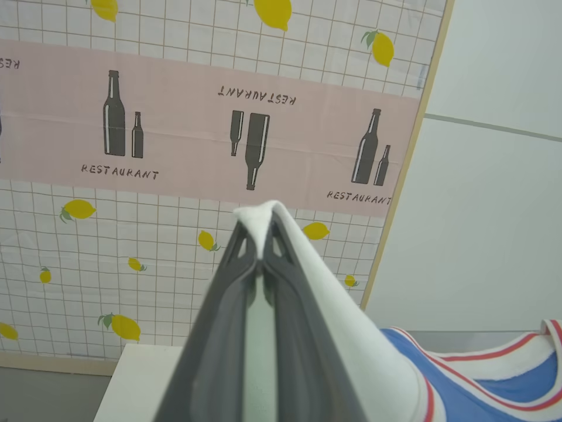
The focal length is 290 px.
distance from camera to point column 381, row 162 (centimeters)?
approximately 74.0 cm
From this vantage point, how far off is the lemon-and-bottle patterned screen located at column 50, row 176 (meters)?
approximately 0.590 m
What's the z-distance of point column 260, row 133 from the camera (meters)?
approximately 0.653 m
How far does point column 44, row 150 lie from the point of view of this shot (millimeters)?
approximately 567 mm
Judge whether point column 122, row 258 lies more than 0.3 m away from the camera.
yes
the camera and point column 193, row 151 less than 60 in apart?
yes
